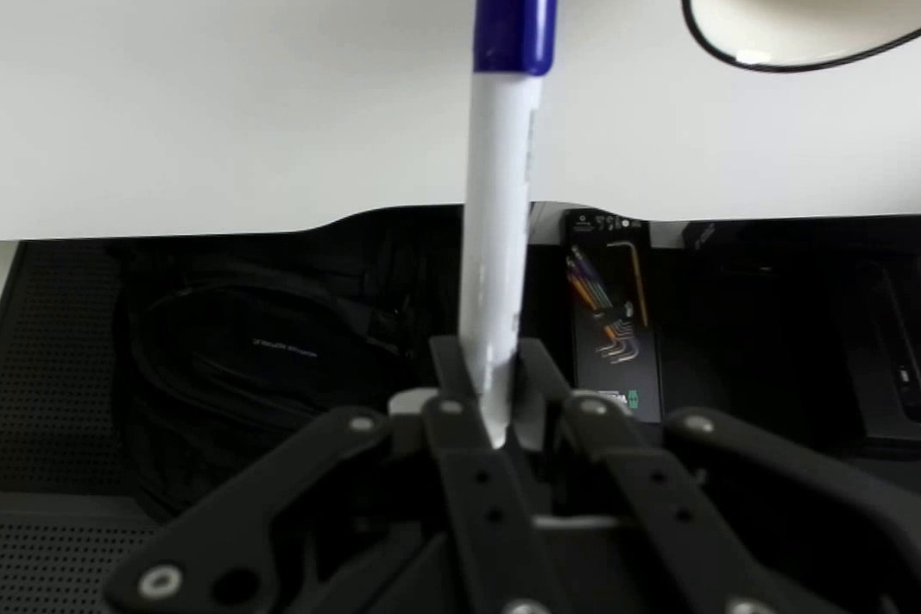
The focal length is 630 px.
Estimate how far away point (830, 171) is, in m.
0.396
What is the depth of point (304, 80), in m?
0.347
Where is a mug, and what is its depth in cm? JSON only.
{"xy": [795, 28], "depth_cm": 21.1}
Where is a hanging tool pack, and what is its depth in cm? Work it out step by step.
Location: (615, 338)
Edges: (573, 318), (647, 313)
Size in the image = √((647 − 573)² + (318 − 313)²) = 74 px
Real size ≈ 8.6 cm
Distance = focal length × real size / size in the image = 630 × 8.6 / 74 = 73.2 cm
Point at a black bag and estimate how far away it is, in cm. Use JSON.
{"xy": [252, 356], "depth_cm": 57.6}
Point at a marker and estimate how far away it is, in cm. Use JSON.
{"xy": [499, 183], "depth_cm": 14.1}
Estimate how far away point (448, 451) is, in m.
0.105
